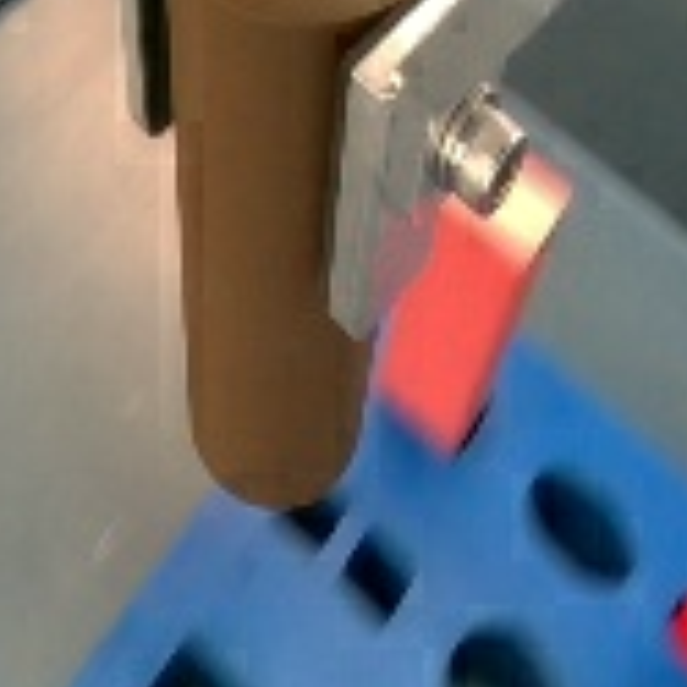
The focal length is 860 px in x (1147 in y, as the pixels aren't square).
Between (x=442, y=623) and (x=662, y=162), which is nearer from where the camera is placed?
(x=442, y=623)

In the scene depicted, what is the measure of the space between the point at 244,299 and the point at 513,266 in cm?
16.0

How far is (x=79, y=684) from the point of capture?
30.2cm

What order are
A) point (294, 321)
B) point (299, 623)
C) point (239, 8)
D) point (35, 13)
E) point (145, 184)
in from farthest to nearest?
point (35, 13), point (145, 184), point (299, 623), point (294, 321), point (239, 8)

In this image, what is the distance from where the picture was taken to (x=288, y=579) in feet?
1.085

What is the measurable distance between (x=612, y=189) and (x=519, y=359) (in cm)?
15.6

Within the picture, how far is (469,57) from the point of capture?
107 millimetres

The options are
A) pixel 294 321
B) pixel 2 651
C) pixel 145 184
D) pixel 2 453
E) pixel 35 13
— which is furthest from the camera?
pixel 35 13

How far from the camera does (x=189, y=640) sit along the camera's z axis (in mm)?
317

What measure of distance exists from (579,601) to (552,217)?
0.403ft

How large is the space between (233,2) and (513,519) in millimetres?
271

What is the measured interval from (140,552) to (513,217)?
0.201 metres

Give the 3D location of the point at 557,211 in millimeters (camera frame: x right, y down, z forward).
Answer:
(68, -32, 288)

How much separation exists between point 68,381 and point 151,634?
0.132m

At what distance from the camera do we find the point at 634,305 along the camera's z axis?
47.4 centimetres

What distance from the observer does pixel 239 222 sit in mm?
133

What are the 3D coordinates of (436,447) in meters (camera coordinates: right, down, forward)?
(0.038, 0.032, 0.364)

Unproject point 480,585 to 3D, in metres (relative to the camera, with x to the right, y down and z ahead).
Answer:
(0.052, 0.070, 0.342)

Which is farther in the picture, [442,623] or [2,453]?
[2,453]

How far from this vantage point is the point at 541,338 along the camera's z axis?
0.458 meters

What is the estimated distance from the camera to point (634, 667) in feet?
1.107

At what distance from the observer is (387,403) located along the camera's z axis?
1.213ft

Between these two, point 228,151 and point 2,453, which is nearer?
point 228,151
